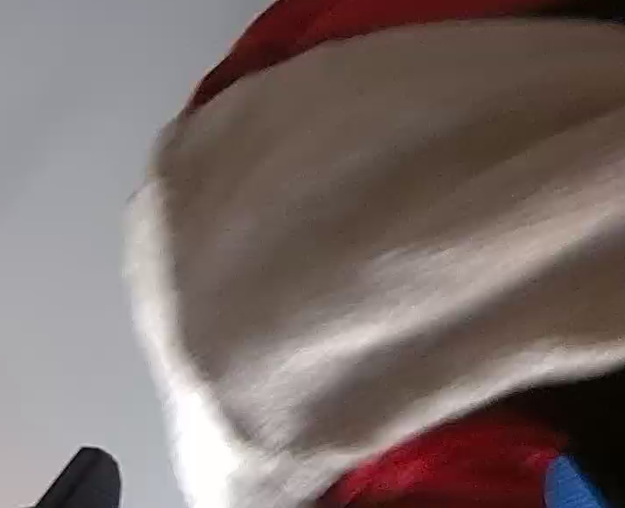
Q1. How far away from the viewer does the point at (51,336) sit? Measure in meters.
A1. 0.832 meters from the camera.

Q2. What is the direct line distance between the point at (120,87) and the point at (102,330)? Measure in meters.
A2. I'd say 0.391 meters.

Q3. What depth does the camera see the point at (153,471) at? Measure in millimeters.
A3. Somewhere near 977 millimeters.

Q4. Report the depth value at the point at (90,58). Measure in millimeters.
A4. Estimated at 695 millimeters.

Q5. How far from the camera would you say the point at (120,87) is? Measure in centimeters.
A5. The camera is 72.1 centimeters from the point at (120,87).

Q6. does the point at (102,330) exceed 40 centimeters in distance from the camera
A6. yep

